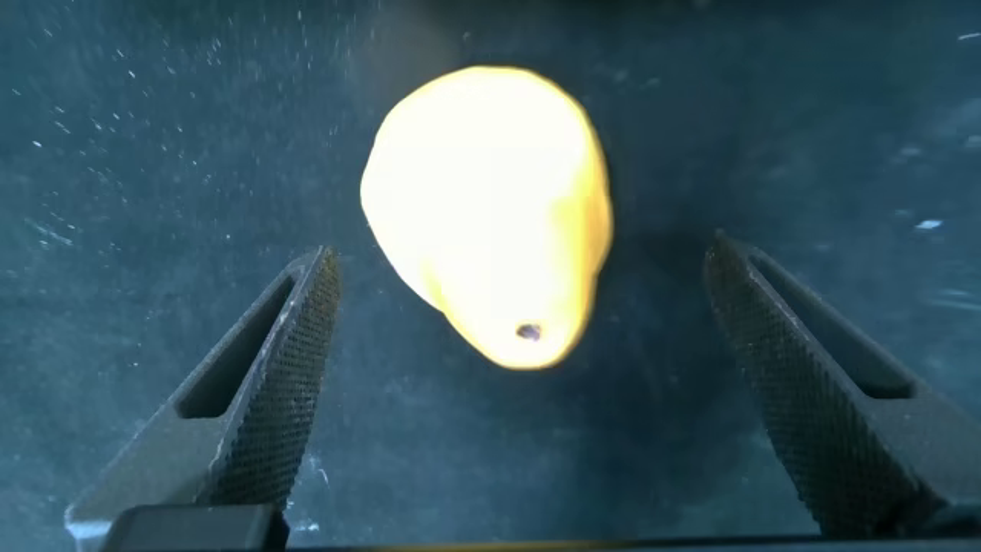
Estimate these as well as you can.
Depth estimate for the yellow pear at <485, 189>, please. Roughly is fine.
108 mm.
